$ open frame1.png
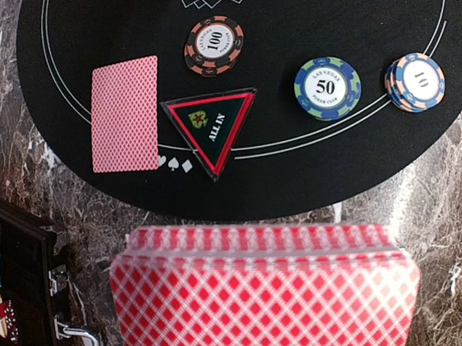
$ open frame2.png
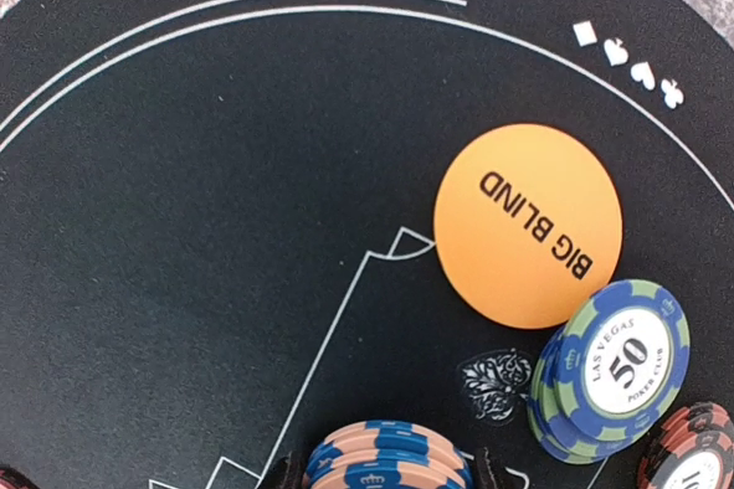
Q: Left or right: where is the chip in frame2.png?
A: Right.
